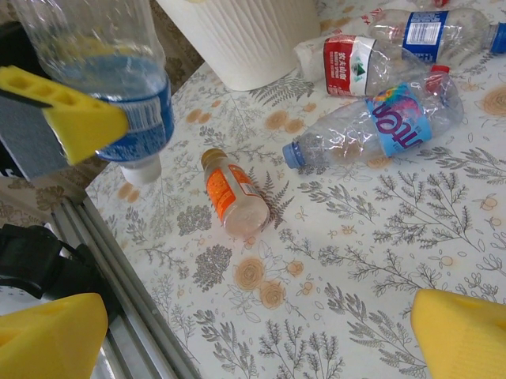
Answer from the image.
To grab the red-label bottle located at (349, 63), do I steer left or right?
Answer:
right
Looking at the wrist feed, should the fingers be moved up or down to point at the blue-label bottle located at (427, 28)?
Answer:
up
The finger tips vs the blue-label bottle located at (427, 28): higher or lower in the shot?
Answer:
lower
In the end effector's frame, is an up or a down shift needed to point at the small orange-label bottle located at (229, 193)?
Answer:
down
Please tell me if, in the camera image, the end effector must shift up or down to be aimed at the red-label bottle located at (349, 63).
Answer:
up
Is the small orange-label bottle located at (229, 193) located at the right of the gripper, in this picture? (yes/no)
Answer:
no
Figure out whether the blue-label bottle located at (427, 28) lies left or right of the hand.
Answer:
right
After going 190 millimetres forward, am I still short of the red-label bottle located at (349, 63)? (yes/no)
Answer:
yes
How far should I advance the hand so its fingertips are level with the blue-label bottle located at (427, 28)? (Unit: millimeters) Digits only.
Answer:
341
